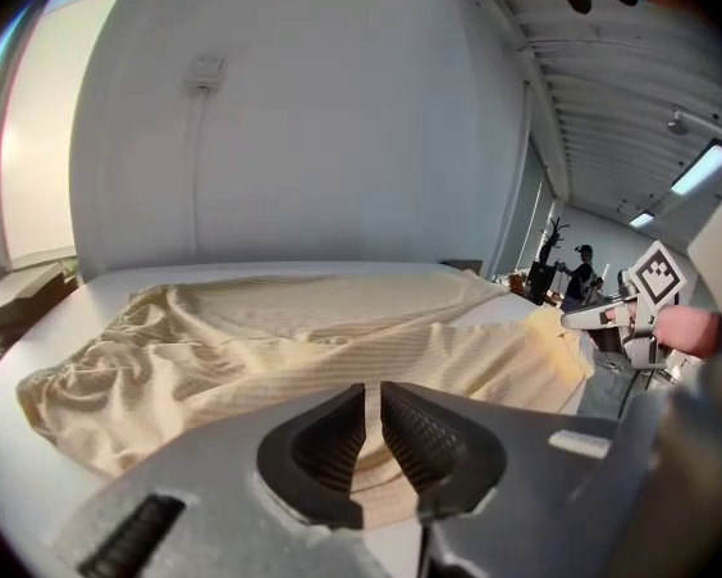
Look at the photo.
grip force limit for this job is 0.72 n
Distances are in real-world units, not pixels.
How long would a straight line from pixel [529, 177] to pixel [484, 228] be? Roughly is fine. Spell it out.
Answer:
One hundred seventy-six centimetres.
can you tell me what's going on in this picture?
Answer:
a pale yellow striped piece of fabric is spread on a white table in front of a gripper with black jaws, with another gripper at the right and a person in the background.
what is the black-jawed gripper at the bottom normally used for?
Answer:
it's used for grabbing and holding things.
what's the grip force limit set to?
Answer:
the grip force limit is 0.72 n.
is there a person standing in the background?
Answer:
yes, there's someone in dark clothes and a cap at the back of the room.
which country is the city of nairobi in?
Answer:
nairobi is in kenya.
What is the distance between the camera and pixel [377, 464]? Roughly is fine. Spell it out.
Answer:
Eleven centimetres.
How far do you reckon pixel [444, 221] is from the pants @ [273, 340]? Roughly is fine. Spell it out.
Answer:
Ninety-nine centimetres.
What's the depth of the pants @ [273, 340] in this frame? Roughly is fine. Spell it out.
Answer:
Nineteen centimetres.
